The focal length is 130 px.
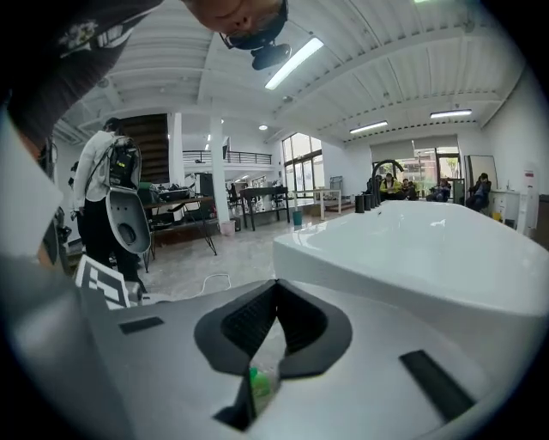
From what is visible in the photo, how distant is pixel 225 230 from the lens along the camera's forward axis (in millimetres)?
2430

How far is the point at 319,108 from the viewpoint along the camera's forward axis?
2.759m

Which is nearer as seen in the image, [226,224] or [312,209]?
[226,224]

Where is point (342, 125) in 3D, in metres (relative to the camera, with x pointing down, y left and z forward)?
(-3.095, -2.272, 3.559)

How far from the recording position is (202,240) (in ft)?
7.307

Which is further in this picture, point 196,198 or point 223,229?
point 223,229

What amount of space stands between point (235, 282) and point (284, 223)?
2194 millimetres

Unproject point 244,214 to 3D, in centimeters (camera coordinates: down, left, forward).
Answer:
(-7.3, 68.8, 288.6)

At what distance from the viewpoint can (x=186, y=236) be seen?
7.214 feet

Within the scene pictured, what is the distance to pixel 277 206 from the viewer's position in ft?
10.505

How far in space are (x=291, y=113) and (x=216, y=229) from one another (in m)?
3.582

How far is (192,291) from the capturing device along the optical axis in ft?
2.803

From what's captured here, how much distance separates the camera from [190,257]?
4.943 ft

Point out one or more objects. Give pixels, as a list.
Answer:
- bottle [259, 384]

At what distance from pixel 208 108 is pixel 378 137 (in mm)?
5738

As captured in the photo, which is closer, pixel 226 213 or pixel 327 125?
pixel 226 213

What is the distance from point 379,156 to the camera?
405.1 centimetres

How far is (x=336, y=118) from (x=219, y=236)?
4548mm
